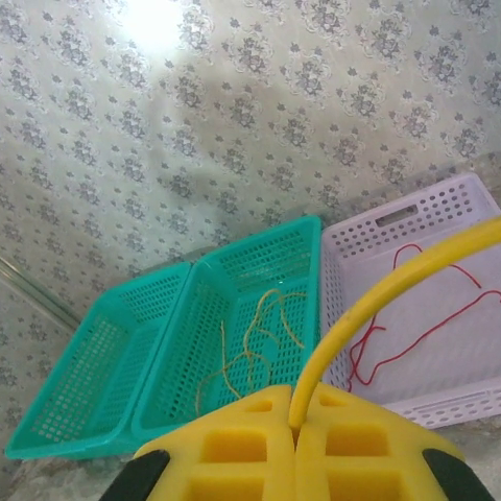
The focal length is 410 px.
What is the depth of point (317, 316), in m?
0.52
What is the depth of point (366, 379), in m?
0.52
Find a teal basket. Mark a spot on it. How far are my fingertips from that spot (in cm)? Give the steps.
Where the fingertips would meet: pixel (295, 405), depth ≈ 9.3 cm
Teal basket: pixel (78, 416), depth ≈ 72.4 cm
Forward = object depth - fingertip depth = 72.4 - 9.3 = 63.1 cm
Right of the fingertips ≈ -38.1 cm
Down from the fingertips ≈ 26.2 cm
Total distance = √(forward² + right² + down²) = √(63.1² + (-38.1)² + 26.2²) = 78.2 cm
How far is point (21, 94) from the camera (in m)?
0.64
